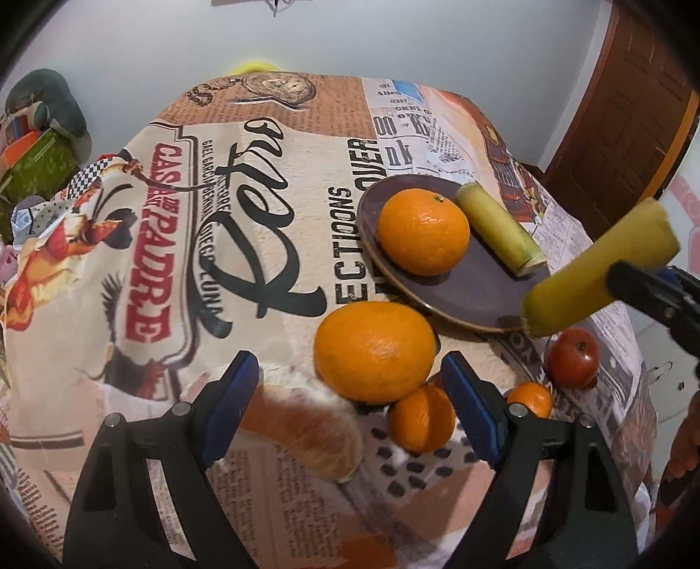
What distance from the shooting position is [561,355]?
156mm

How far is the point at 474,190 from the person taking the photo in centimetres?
24.2

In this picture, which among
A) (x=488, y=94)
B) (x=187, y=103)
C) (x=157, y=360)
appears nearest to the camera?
(x=157, y=360)

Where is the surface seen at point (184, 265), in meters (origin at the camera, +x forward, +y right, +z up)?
(0.175, -0.125, 0.012)

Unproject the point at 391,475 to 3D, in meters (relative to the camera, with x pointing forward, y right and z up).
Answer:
(0.118, 0.022, -0.105)

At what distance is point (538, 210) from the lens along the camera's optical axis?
29.9 cm

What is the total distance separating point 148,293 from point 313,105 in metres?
0.36

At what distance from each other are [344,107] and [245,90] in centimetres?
16.0

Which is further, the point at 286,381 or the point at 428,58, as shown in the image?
the point at 428,58

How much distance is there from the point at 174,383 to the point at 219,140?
275 millimetres

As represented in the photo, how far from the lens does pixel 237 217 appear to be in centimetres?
20.4

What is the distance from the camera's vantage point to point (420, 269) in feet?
0.59

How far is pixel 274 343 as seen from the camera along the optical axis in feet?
0.51

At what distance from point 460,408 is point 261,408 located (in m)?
0.10

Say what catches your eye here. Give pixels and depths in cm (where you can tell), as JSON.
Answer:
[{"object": "peeled citrus segment", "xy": [306, 429], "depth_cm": 12.1}, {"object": "small red fruit", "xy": [571, 357], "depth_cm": 14.7}, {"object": "printed retro newspaper cloth", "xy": [263, 197], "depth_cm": 23.0}, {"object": "dark plate", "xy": [460, 302], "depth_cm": 18.9}, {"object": "large orange", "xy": [376, 350], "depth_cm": 11.7}, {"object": "brown wooden door", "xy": [626, 110]}]

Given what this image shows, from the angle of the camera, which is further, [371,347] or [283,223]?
[283,223]

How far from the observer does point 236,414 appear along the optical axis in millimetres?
83

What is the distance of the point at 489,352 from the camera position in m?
0.17
